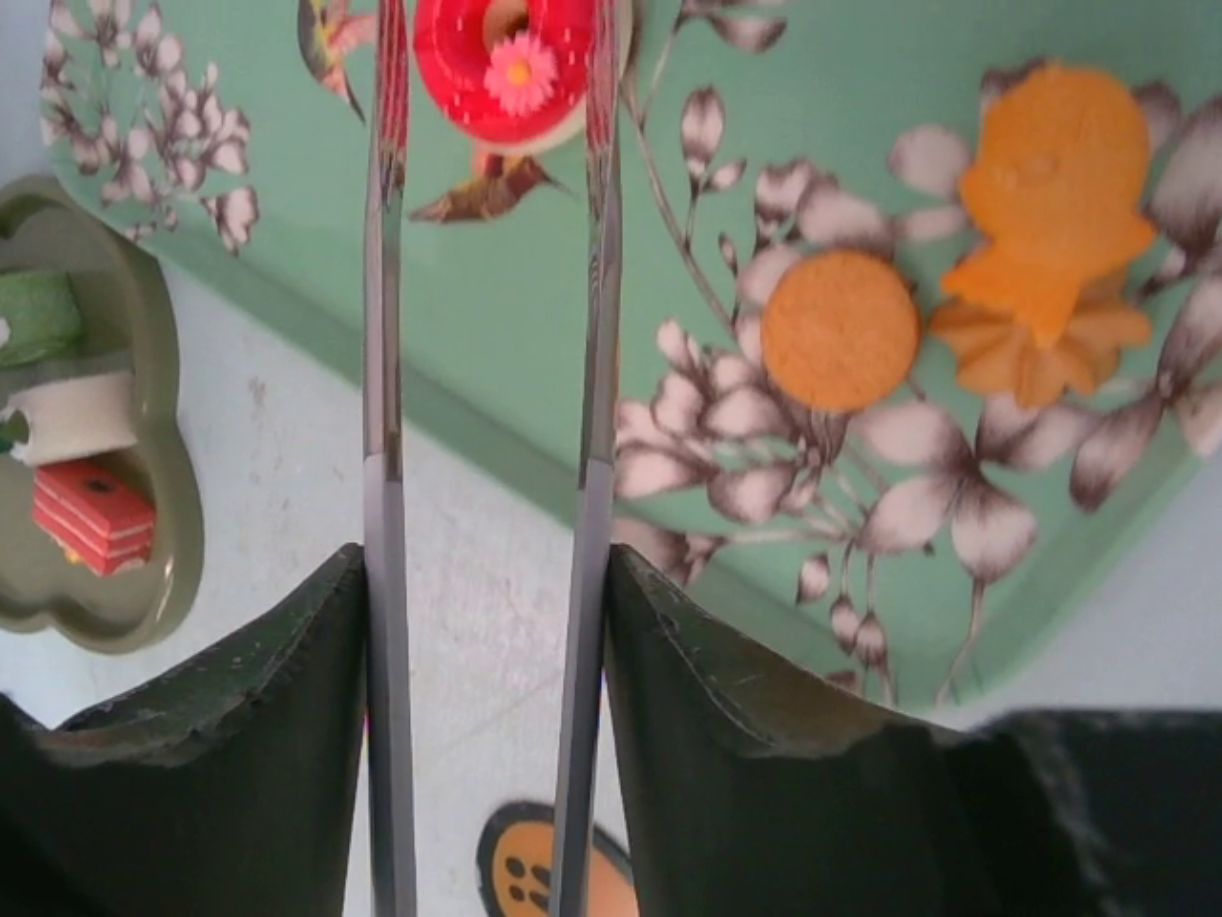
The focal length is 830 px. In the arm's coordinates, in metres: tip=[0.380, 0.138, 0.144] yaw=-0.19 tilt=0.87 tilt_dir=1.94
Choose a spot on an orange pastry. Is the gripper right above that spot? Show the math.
Orange pastry: pixel (839, 325)
Going straight down, the gripper lands at: (715, 452)
Offset right in the image ≈ 0.036 m
Offset up in the image ≈ 0.040 m
Image right, in the arm's axes = (cos(yaw), sin(yaw)) = (cos(-0.19), sin(-0.19)) = (0.982, -0.189)
Image up, in the arm's axes = (-sin(yaw), cos(yaw)) = (0.189, 0.982)
Move = offset right × image right + offset up × image up = 0.036 × (0.982, -0.189) + 0.040 × (0.189, 0.982) = (0.043, 0.032) m
Goal = tip + move = (0.380, 0.138) + (0.043, 0.032) = (0.423, 0.170) m
Distance to move = √(0.043² + 0.032²) = 0.054 m
Lined up (within 0.02 m)? 0.054 ≥ 0.02, so no
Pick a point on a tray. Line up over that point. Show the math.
Tray: pixel (812, 96)
Going straight down, the gripper lands at: (715, 452)
Offset right in the image ≈ 0.025 m
Offset up in the image ≈ 0.102 m
Image right, in the arm's axes = (cos(yaw), sin(yaw)) = (cos(-0.19), sin(-0.19)) = (0.982, -0.189)
Image up, in the arm's axes = (-sin(yaw), cos(yaw)) = (0.189, 0.982)
Move = offset right × image right + offset up × image up = 0.025 × (0.982, -0.189) + 0.102 × (0.189, 0.982) = (0.044, 0.095) m
Goal = tip + move = (0.380, 0.138) + (0.044, 0.095) = (0.424, 0.233) m
Distance to move = √(0.044² + 0.095²) = 0.105 m
Lined up before moving (within 0.02 m)? 0.105 ≥ 0.02, so no
